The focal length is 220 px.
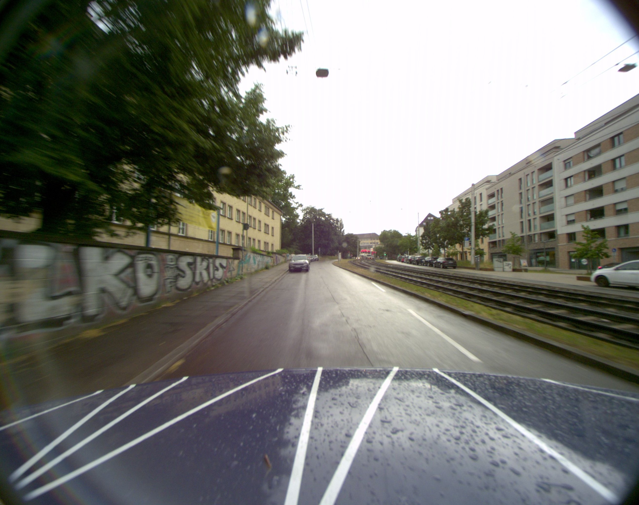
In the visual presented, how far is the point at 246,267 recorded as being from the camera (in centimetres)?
1413

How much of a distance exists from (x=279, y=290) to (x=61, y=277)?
749 cm

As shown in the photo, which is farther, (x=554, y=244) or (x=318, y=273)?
(x=554, y=244)

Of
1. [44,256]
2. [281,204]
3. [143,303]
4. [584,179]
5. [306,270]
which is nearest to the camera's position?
[44,256]

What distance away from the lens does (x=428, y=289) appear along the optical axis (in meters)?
10.1

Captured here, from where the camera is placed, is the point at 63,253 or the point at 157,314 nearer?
the point at 63,253

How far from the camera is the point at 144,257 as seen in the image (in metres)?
5.31

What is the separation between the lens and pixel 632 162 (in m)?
26.6

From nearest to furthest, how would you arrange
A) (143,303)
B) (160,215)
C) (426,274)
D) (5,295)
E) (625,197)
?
1. (5,295)
2. (143,303)
3. (160,215)
4. (426,274)
5. (625,197)

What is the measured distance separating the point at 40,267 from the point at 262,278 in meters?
10.7

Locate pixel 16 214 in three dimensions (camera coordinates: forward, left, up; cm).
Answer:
(538, 729, 96)

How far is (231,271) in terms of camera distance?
11.3 metres

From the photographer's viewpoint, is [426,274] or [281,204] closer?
[426,274]

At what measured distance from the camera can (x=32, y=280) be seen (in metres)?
3.20

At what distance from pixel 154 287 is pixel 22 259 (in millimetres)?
2777

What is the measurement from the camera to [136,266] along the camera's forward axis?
5114 millimetres

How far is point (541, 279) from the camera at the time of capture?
15452 mm

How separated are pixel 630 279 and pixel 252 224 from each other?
133 ft

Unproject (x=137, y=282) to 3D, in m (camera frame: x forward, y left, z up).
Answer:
(5.15, 4.21, -0.63)

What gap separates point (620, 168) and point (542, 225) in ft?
43.5

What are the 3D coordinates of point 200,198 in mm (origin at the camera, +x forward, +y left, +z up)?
(8441, 4514, 2108)

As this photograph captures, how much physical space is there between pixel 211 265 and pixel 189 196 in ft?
11.6

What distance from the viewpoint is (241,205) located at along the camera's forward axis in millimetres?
36068
